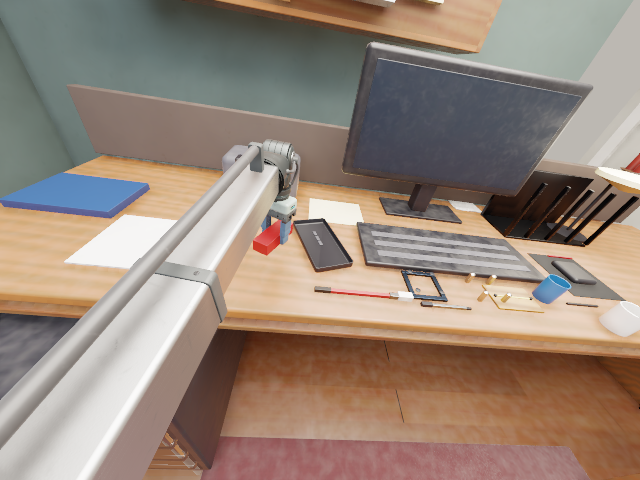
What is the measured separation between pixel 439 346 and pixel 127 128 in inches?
81.48

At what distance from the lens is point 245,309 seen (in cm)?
60.6

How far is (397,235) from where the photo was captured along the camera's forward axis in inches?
36.84

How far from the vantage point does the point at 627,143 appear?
207.2 centimetres

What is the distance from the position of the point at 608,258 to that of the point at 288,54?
6.934 ft

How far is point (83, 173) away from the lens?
1027mm

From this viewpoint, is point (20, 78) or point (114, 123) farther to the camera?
point (20, 78)

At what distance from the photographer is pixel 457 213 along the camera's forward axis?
125.9cm

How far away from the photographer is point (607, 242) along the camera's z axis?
1242 millimetres

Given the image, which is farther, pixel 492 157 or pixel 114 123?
pixel 114 123

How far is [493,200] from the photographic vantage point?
1.214 m

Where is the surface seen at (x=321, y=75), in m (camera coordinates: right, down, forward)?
(0.010, -1.143, 1.599)

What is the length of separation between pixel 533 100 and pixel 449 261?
26.58 inches

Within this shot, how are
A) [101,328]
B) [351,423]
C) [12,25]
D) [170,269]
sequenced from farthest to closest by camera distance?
[12,25] > [351,423] > [170,269] > [101,328]

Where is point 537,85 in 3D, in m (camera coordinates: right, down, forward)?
(0.786, -0.558, 0.831)

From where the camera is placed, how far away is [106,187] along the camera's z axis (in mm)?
911

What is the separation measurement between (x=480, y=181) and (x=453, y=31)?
731 millimetres

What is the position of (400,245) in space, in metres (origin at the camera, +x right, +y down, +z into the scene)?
(0.309, 0.021, 0.883)

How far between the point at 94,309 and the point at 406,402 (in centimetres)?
139.6

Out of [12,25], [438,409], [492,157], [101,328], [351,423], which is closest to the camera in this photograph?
[101,328]

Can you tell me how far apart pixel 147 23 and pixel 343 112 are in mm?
1345

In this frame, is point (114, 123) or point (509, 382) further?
point (509, 382)

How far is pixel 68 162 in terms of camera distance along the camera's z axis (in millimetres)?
1911
